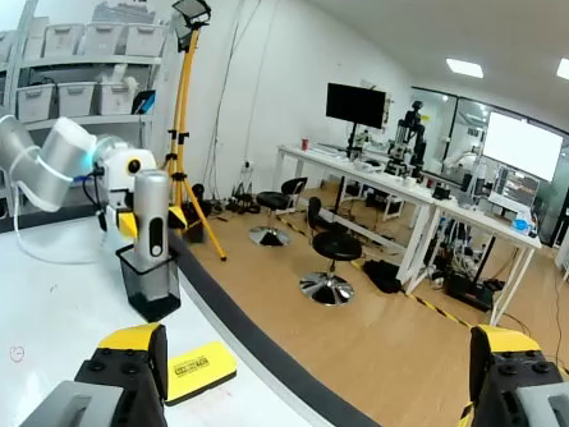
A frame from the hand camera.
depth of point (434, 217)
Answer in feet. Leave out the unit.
5.4
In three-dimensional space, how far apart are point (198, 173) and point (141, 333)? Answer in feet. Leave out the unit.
9.2
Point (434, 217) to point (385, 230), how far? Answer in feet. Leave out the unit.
4.3
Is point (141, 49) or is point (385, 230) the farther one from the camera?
point (385, 230)
